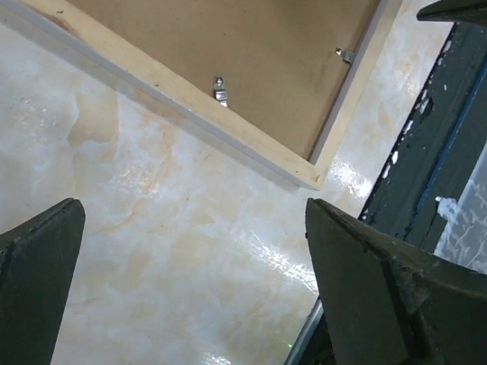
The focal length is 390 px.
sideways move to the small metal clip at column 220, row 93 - Right: 1.7 cm
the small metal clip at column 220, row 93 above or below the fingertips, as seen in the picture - Above
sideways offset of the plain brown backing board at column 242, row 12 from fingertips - Right: 3.2 cm
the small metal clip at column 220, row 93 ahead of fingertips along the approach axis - 11.7 cm
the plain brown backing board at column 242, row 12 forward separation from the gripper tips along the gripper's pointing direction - 16.6 cm
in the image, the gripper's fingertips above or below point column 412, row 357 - Above
